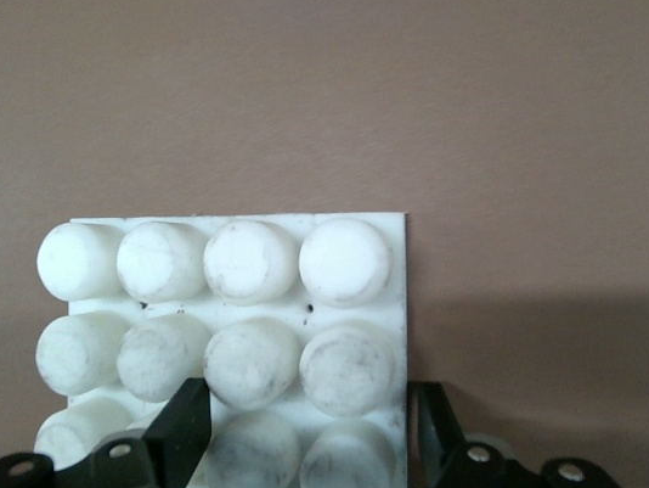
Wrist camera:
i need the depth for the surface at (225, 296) Its depth is about 147 mm.
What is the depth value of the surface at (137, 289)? Roughly 154 mm.
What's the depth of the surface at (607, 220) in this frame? It's 140 mm away.
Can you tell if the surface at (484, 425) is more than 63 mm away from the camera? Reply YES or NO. YES
